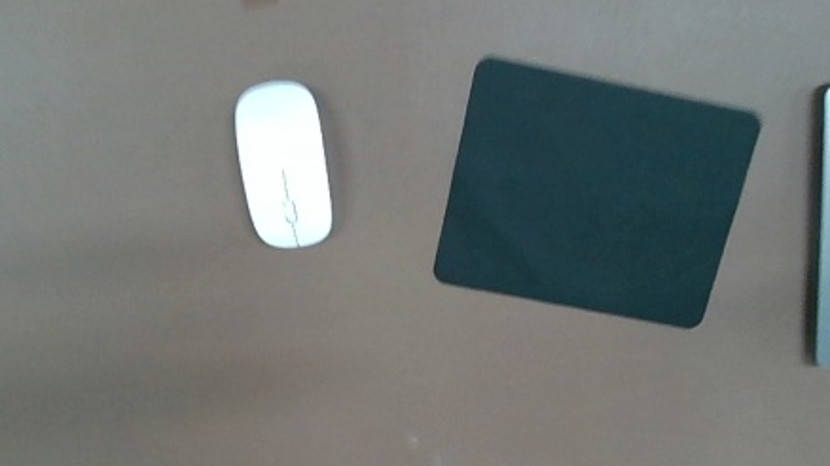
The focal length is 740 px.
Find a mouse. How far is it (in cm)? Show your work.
Position in the image: (281, 141)
Opposite edges: (271, 82), (294, 247)
Apparent size = sqrt((294 - 271)^2 + (247 - 82)^2) = 167 px
True size ≈ 11.6 cm
Depth = focal length * true size / apparent size = 740 * 11.6 / 167 = 51.4 cm
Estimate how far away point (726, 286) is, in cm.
54.7
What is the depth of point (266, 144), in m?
0.509
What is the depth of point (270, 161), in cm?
51.2
